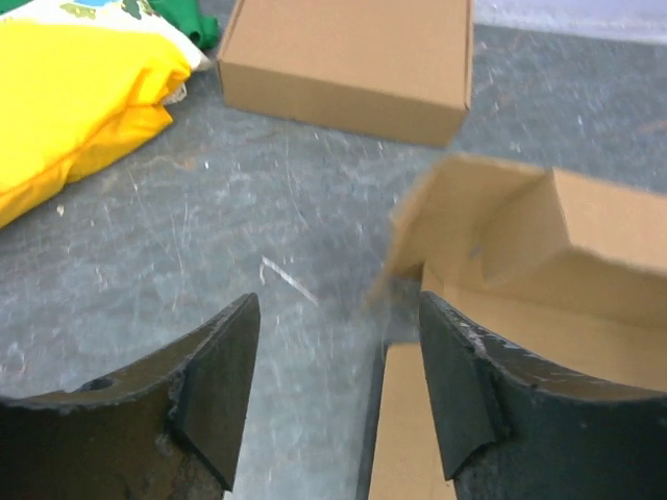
Question: Estimate the distance from the camera to the point at (x=182, y=326).
Answer: 35.9 cm

Question: Say the depth of the point at (x=295, y=168).
Answer: 43.6 cm

Question: Which one is less deep in the scene, the point at (x=617, y=64) or the point at (x=421, y=48)?
Answer: The point at (x=421, y=48)

Question: Tell me the distance from the viewpoint to the point at (x=354, y=475).
Answer: 32.9 cm

Question: The point at (x=436, y=129) is how far from the camera?
Answer: 44.5 cm

Question: camera to the point at (x=518, y=430) distance pls
Answer: 6.4 cm

